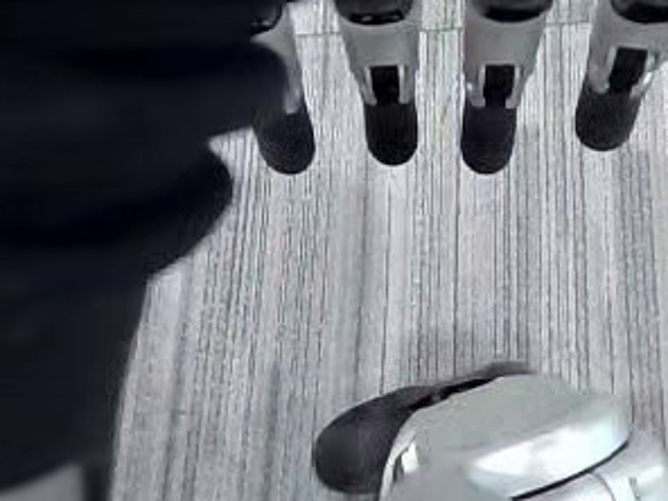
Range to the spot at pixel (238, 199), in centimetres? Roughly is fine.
64 centimetres, roughly.
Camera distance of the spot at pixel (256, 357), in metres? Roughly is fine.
0.61 metres from the camera.
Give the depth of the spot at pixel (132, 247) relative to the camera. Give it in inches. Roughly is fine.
3 inches from the camera.
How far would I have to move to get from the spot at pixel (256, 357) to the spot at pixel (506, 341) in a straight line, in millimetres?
Close to 211 millimetres.
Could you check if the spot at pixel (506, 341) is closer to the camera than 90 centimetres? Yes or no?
Yes
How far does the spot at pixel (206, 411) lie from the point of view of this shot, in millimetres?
613 millimetres, roughly.
